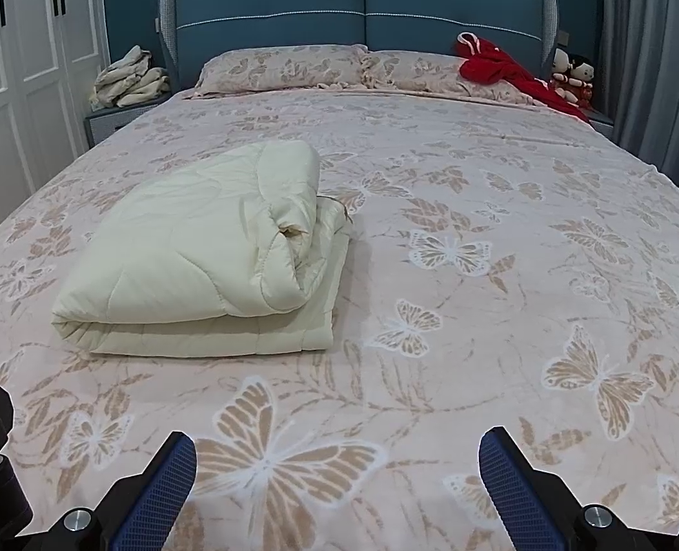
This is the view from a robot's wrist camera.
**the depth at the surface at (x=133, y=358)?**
~33.9 centimeters

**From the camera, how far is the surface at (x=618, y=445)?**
~25.3 centimeters

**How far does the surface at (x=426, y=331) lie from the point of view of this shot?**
~37.2 centimeters

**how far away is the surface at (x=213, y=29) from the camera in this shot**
~157.2 centimeters

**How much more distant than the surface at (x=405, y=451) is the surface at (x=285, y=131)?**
~66.4 centimeters

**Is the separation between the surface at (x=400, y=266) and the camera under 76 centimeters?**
Yep

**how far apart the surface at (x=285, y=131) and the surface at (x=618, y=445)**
~91.1 centimeters

